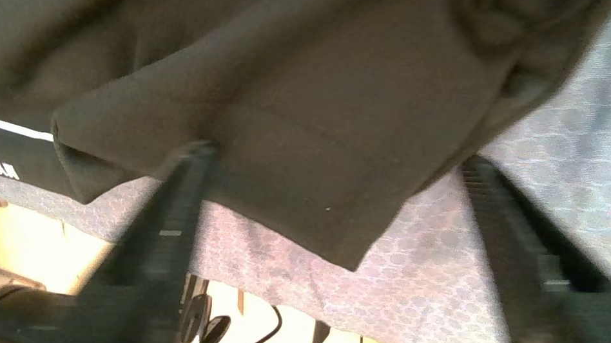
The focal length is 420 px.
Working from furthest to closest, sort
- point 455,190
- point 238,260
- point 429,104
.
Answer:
point 238,260, point 455,190, point 429,104

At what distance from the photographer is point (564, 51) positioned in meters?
0.094

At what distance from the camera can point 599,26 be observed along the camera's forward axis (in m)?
0.092

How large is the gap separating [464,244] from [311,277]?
0.238 feet

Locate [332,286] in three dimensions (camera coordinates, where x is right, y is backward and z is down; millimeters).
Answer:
(12, -188, 52)

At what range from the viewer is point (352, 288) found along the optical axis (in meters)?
0.184

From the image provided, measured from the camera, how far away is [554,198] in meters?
0.120

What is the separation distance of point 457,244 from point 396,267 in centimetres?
2.8

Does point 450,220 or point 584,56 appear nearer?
point 584,56

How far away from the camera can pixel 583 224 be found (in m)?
0.122

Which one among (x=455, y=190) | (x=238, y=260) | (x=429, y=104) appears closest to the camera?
(x=429, y=104)

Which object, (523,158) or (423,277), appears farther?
(423,277)

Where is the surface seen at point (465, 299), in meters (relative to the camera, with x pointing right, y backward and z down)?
(0.062, -0.164, 0.050)

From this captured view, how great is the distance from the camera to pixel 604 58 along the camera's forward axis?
0.096 metres

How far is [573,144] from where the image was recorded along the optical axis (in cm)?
11.0

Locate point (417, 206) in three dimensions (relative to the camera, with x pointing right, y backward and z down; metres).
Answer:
(0.037, -0.139, 0.012)

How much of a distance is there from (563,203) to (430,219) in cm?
3.9

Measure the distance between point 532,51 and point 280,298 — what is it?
0.162 metres

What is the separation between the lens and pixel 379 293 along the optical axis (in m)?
0.180

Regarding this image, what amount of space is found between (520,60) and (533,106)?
0.048 ft

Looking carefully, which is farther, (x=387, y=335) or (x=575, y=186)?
(x=387, y=335)

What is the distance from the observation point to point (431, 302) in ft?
0.565

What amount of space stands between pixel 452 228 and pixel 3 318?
495 mm
